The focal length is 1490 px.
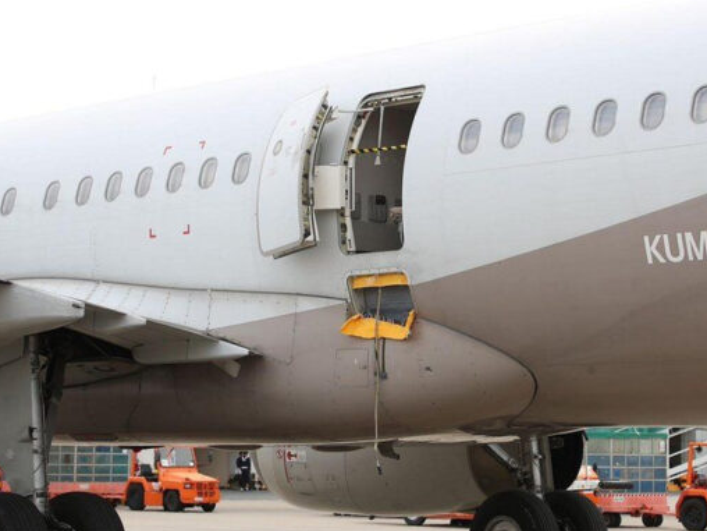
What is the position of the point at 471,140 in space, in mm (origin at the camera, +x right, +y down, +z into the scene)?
(894, -952, 11277)

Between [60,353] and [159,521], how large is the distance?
61.1 feet

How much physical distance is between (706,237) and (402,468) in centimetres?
553

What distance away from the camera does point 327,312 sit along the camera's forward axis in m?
12.0

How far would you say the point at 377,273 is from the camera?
1173 centimetres

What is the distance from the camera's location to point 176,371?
12833 mm

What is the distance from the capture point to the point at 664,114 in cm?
1022

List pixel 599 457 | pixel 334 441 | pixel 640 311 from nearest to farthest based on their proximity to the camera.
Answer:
1. pixel 640 311
2. pixel 334 441
3. pixel 599 457

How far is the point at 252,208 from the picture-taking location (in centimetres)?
1246

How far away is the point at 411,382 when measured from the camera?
1156 centimetres

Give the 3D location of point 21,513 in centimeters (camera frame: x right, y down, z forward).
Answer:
(-268, 200, 1208)

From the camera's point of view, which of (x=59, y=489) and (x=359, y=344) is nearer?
(x=359, y=344)

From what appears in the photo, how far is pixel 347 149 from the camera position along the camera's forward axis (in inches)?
474

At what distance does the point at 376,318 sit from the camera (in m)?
11.8

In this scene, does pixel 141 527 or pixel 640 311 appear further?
pixel 141 527

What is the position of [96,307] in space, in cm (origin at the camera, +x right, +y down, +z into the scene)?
(-209, 34, 1216)

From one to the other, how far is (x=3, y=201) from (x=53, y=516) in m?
3.41

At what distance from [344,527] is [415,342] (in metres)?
18.2

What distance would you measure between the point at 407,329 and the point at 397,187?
1381 mm

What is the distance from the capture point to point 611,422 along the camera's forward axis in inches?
480

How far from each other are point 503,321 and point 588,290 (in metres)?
0.79

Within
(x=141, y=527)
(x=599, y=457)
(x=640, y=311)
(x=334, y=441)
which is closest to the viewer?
(x=640, y=311)
